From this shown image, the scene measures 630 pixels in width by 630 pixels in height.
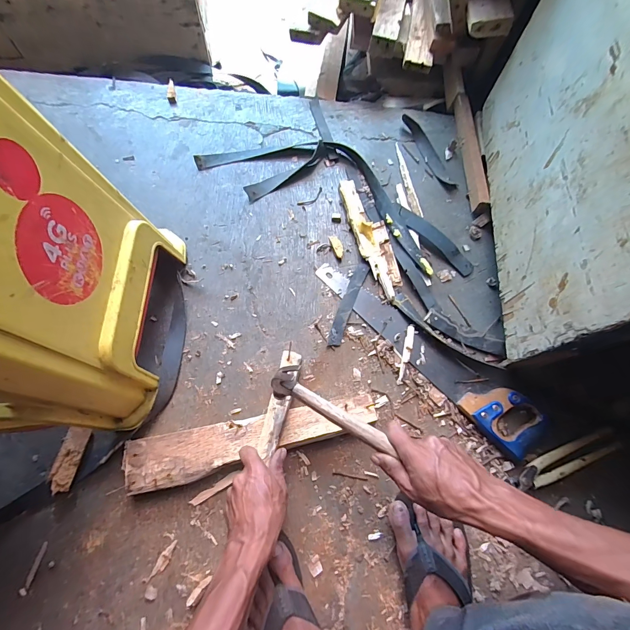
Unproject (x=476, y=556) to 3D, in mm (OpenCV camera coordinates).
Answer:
(258, 387, 531)

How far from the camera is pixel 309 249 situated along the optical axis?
675 millimetres

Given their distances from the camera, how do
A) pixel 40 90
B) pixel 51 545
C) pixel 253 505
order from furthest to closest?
pixel 40 90 > pixel 51 545 > pixel 253 505

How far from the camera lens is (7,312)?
0.996 ft

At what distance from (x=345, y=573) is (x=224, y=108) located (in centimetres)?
94.9

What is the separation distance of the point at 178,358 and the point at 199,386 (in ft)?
0.205

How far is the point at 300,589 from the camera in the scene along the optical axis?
1.542ft

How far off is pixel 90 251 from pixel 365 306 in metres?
0.446

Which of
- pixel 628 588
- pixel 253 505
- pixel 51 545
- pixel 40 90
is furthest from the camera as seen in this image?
pixel 40 90

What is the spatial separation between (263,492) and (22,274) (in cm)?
36.7

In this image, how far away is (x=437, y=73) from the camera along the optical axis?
0.857 metres

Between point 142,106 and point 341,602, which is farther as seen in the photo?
point 142,106

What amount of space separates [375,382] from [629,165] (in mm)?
441

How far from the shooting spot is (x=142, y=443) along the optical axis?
52.2 centimetres

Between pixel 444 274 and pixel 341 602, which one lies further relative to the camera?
pixel 444 274

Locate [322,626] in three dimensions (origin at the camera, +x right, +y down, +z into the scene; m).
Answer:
(0.010, 0.459, 0.489)

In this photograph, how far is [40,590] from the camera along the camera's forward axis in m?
0.483

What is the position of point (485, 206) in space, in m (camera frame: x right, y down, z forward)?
(0.351, -0.223, 0.684)

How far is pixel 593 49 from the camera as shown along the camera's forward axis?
433mm

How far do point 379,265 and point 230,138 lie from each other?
0.446 m

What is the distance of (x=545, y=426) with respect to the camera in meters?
0.578

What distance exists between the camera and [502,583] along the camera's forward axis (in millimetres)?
522
